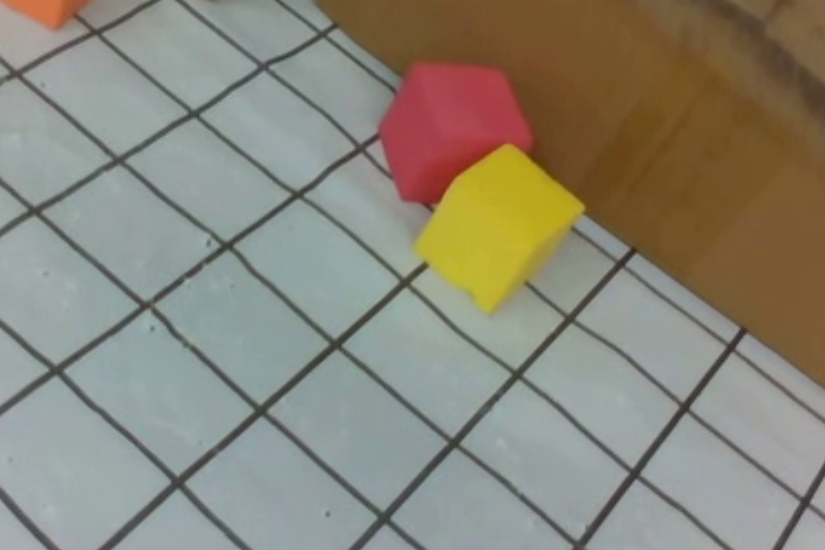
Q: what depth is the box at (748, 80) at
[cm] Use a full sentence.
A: Along the camera's viewing axis, the box at (748, 80) is 41.9 centimetres out.
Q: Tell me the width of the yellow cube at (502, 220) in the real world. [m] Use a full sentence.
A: The estimated width of the yellow cube at (502, 220) is 0.040 metres.
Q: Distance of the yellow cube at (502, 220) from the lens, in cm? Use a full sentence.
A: The z-distance from the camera to the yellow cube at (502, 220) is 42.4 centimetres.
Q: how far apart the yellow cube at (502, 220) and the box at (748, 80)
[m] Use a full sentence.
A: The segment joining the yellow cube at (502, 220) and the box at (748, 80) has a length of 0.086 metres.
